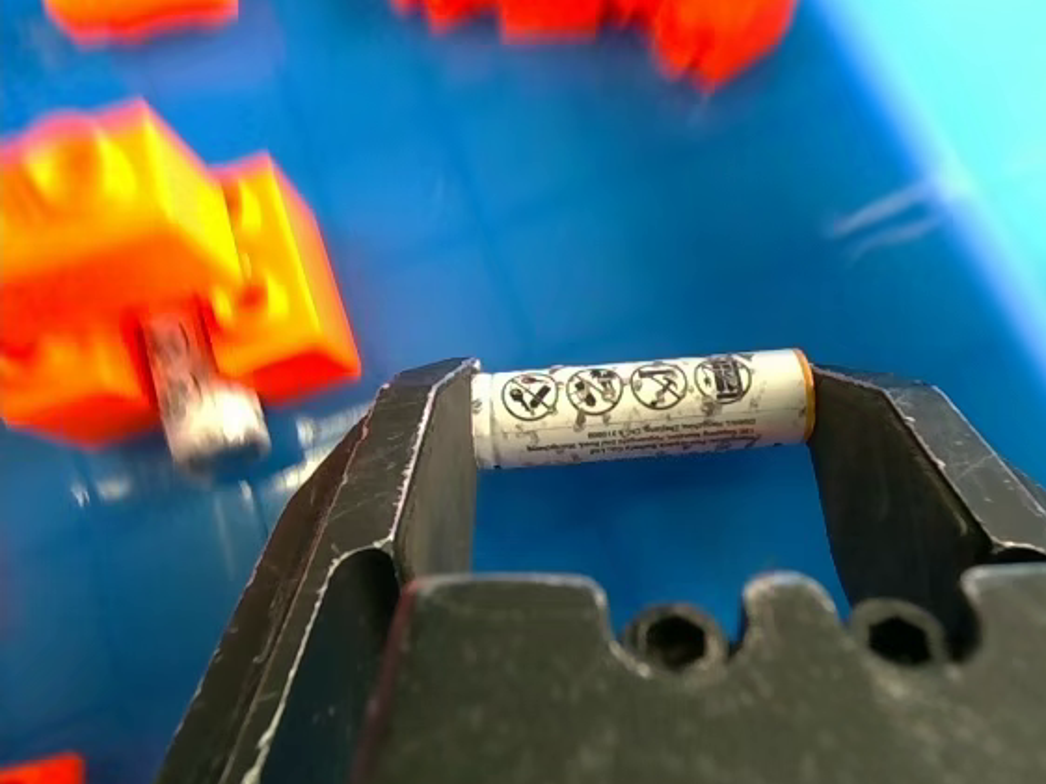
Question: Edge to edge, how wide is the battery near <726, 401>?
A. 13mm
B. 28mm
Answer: A. 13mm

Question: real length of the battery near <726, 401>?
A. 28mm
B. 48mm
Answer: B. 48mm

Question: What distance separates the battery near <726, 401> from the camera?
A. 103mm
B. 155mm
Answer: A. 103mm

